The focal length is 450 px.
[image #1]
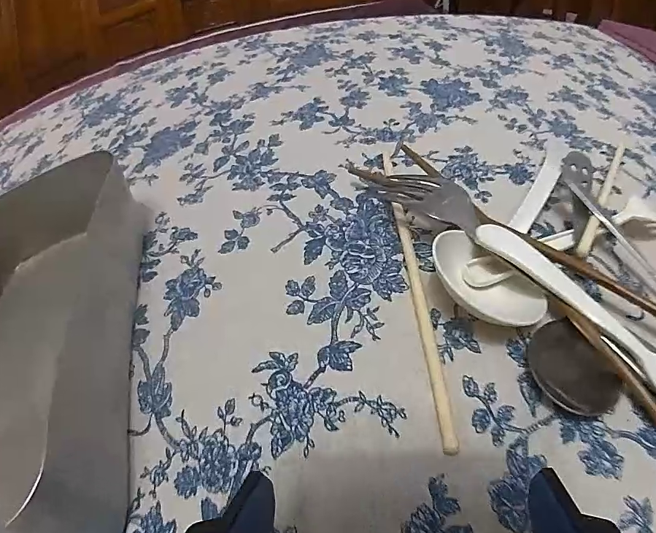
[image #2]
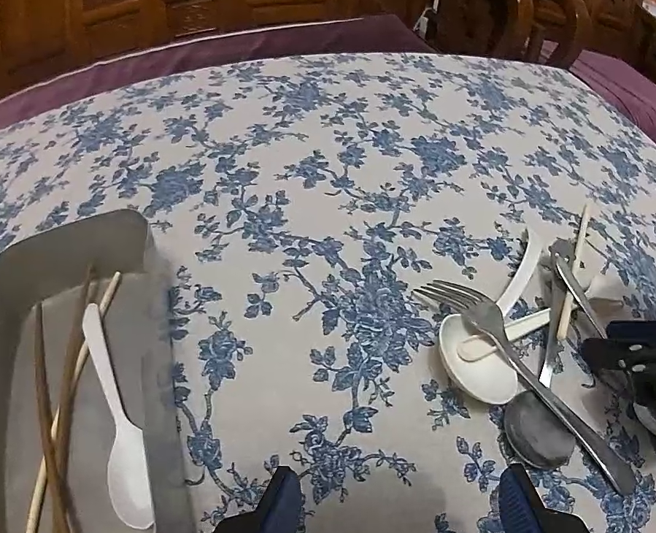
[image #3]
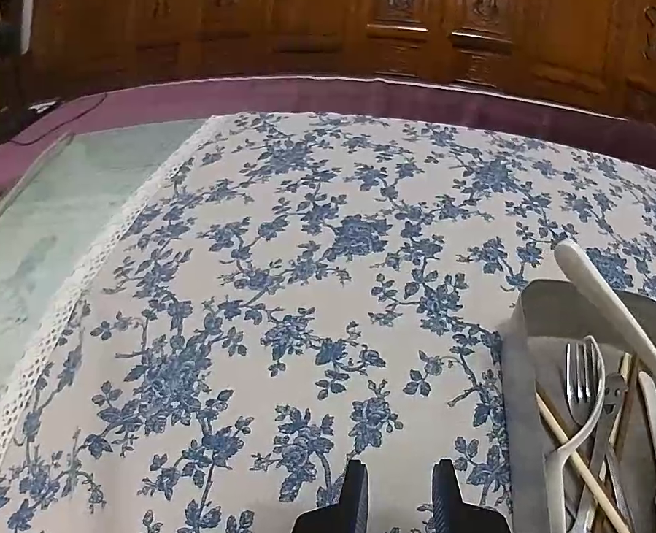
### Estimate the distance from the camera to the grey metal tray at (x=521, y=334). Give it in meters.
0.237

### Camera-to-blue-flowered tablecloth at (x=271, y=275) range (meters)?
0.355

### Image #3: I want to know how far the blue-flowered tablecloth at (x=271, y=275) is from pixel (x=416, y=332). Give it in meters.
0.124

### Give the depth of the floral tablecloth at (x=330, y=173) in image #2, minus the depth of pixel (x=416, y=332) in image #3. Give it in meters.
0.067

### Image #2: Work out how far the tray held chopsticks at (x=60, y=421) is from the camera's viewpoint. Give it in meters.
0.210

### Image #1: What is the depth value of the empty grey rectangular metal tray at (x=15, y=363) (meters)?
0.203

